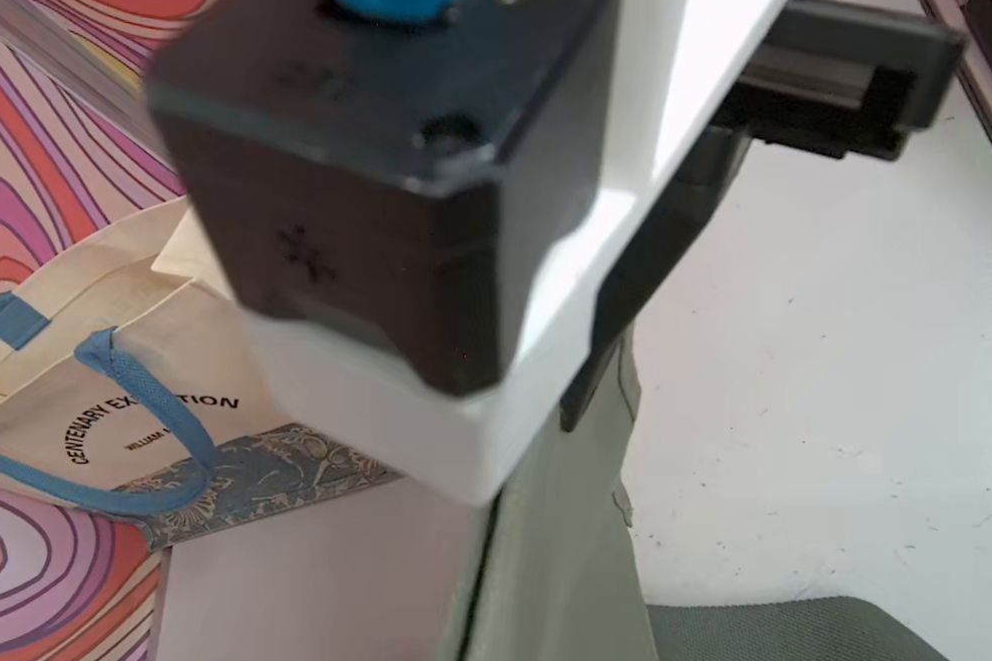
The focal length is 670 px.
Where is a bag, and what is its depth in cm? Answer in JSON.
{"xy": [57, 433], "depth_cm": 50.6}
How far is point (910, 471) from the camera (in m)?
0.373
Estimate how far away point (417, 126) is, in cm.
5.4
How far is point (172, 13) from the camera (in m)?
0.689
